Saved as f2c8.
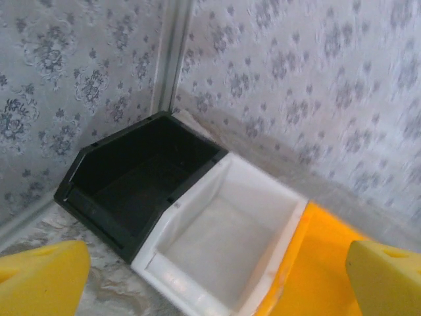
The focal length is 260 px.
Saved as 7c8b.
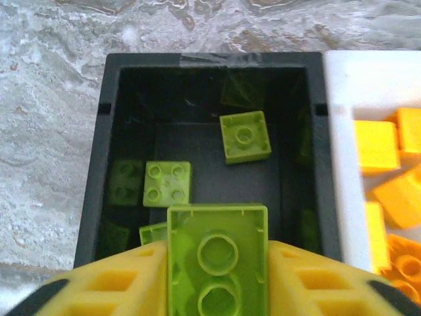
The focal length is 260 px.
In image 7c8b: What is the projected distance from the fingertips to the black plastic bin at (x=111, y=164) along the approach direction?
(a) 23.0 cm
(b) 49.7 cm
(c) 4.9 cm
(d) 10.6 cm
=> c
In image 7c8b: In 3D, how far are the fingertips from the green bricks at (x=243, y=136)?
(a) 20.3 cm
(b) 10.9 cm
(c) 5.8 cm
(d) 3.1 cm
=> b
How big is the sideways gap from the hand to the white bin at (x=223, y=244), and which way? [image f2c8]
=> 1.0 cm right
